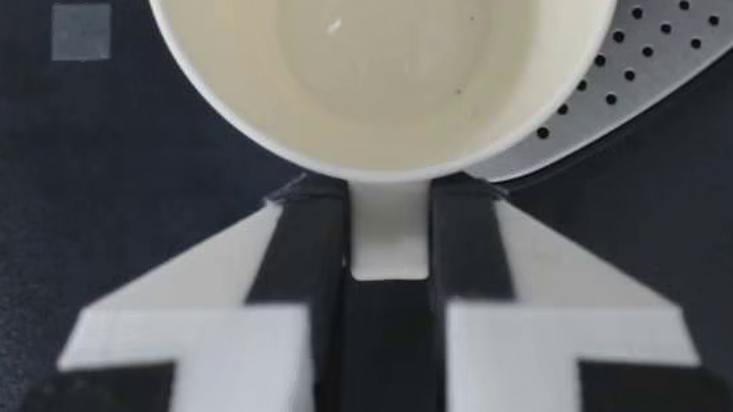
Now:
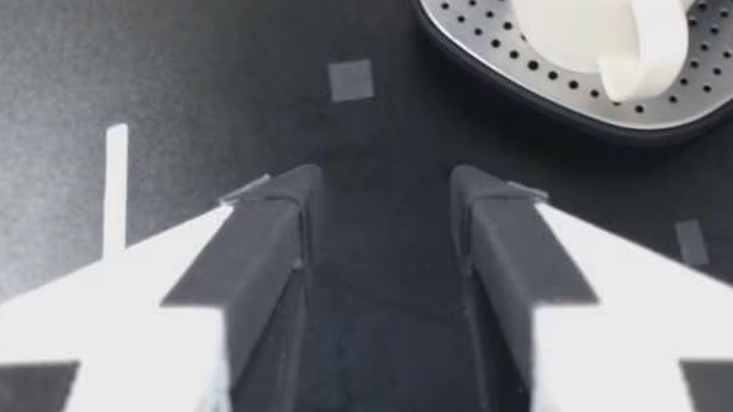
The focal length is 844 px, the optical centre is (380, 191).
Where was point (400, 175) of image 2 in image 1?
[131, 180]
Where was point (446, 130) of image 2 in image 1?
[202, 122]
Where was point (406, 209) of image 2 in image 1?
[134, 230]
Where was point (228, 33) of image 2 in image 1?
out of view
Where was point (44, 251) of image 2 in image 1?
out of view
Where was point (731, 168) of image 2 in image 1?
[571, 221]
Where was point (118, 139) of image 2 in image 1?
out of view
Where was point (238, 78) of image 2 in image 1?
out of view
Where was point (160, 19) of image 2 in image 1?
out of view
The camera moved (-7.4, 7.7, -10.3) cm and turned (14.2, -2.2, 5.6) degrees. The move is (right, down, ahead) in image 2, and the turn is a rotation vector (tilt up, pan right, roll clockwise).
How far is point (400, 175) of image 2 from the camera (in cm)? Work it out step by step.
Same point in image 1: (131, 180)
Lens distortion: small
With the camera's turn undone = (131, 180) rotated by (-14.2, 2.2, -5.6) degrees = (169, 415)
Disparity in y = 415 - 175 = 240 px
Pixels from centre = 415 - 191 = 224 px
Depth = (focal length * move down - pixels from centre * move ahead) / disparity = (844 * 7.7 - 224 * (-10.3)) / 240 = (6498.8 - (-2307.2)) / 240 = 8806 / 240 = 36.7 cm
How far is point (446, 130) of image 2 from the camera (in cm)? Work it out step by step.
Same point in image 1: (202, 122)
Lens distortion: small
With the camera's turn undone = (202, 122) rotated by (-14.2, 2.2, -5.6) degrees = (238, 348)
Disparity in y = 348 - 130 = 218 px
Pixels from centre = 348 - 191 = 157 px
Depth = (focal length * move down - pixels from centre * move ahead) / disparity = (844 * 7.7 - 157 * (-10.3)) / 218 = (6498.8 - (-1617.1)) / 218 = 8115.9 / 218 = 37.2 cm
